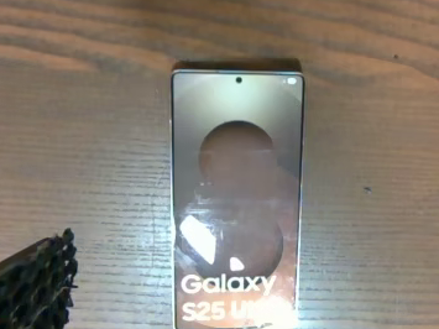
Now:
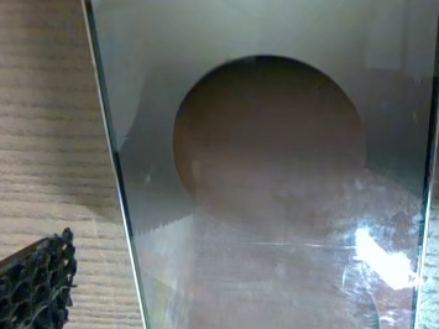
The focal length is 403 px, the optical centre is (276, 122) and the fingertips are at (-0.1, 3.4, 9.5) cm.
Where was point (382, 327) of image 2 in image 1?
[284, 242]
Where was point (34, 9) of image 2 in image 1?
[144, 99]
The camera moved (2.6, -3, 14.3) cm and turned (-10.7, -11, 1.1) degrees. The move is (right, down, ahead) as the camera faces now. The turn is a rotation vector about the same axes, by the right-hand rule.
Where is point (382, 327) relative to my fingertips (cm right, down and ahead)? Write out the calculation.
In image 1: (284, 242)
Lens distortion: small
Without the rotation = (284, 242) rotated by (10.7, 11, -1.1) degrees = (363, 164)
Shift in y = 164 - 327 = -163 px
Pixels from centre = 164 - 122 = 42 px
Depth = (focal length × move down - pixels from centre × move ahead) / shift = (403 × (-3) - 42 × 14.3) / (-163) = (-1209 - 600.6) / (-163) = -1809.6 / (-163) = 11.1 cm
Right of the camera = (x - centre x) × depth / focal length = (382 - 276) × 11.1 / 403 = 2.9 cm
Down from the camera = (y - centre y) × depth / focal length = (327 - 122) × 11.1 / 403 = 5.6 cm
Offset = (right, down, depth) - fingertips = (2.9, 5.6, 11.1) - (-0.1, 3.4, 9.5) = (3.0, 2.2, 1.6) cm
If I closed now, would that point be between the fingertips? no
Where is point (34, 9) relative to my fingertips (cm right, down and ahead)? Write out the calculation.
In image 1: (144, 99)
Lens distortion: small
Without the rotation = (144, 99) rotated by (10.7, 11, -1.1) degrees = (222, 26)
Shift in x = 222 - 34 = 188 px
Pixels from centre = 222 - 276 = -54 px
Depth = (focal length × move right - pixels from centre × move ahead) / shift = (403 × 2.6 - (-54) × 14.3) / 188 = (1047.8 - (-772.2)) / 188 = 1820 / 188 = 9.7 cm
Right of the camera = (x - centre x) × depth / focal length = (34 - 276) × 9.7 / 403 = -5.8 cm
Down from the camera = (y - centre y) × depth / focal length = (9 - 122) × 9.7 / 403 = -2.7 cm
Offset = (right, down, depth) - fingertips = (-5.8, -2.7, 9.7) - (-0.1, 3.4, 9.5) = (-5.7, -6.1, 0.2) cm
If I closed now, would that point be between the fingertips? no
